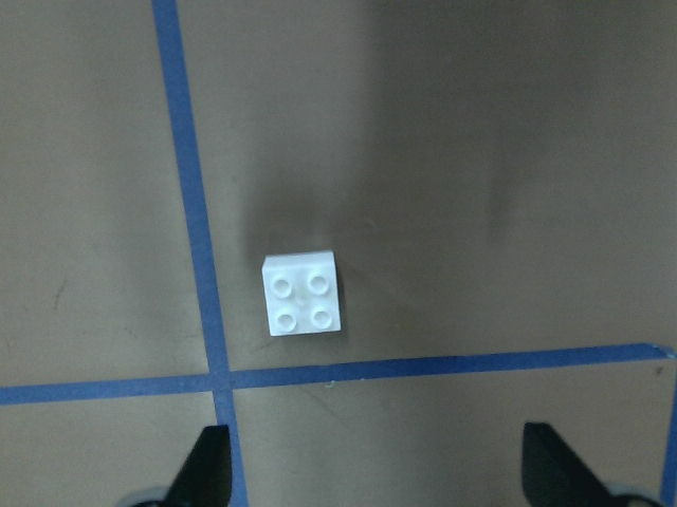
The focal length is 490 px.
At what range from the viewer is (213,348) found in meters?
0.24

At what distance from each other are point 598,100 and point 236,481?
0.850ft

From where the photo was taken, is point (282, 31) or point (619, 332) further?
point (619, 332)

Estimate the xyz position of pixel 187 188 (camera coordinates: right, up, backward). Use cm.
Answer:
(-6.9, 3.0, -22.0)

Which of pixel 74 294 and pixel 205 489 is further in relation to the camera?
pixel 74 294

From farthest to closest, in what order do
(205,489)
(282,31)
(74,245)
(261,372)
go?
(261,372)
(74,245)
(282,31)
(205,489)

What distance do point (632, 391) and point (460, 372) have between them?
3.66 inches

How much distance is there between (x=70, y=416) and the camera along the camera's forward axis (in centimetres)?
25.0

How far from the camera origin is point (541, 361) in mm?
250

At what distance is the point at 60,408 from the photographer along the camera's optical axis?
248 mm

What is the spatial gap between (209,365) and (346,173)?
11.7 centimetres

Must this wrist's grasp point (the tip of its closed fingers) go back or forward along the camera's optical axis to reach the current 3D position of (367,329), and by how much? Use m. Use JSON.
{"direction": "forward", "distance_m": 0.082}

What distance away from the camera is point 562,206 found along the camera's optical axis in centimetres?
22.8

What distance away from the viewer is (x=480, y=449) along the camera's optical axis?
0.863 ft

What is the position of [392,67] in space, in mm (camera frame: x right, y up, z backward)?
(22, 81, -209)

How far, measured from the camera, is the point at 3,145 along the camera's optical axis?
0.21m

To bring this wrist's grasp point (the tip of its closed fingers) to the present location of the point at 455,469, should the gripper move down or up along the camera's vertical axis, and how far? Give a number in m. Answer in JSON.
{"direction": "down", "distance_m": 0.059}

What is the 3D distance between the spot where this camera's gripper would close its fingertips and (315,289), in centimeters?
7.2

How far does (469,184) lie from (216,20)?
129 mm

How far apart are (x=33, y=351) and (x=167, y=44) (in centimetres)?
15.9

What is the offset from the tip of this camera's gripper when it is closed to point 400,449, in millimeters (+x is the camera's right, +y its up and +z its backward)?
(19, -46, -101)

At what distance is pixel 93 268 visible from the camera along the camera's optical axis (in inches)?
9.02

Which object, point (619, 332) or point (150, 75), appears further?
point (619, 332)

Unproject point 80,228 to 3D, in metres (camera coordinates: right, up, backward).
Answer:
(-0.119, 0.012, -0.224)

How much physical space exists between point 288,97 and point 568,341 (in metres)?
0.18

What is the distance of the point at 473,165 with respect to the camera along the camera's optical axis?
221 millimetres

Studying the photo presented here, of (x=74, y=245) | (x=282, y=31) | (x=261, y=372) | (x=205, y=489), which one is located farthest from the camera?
(x=261, y=372)
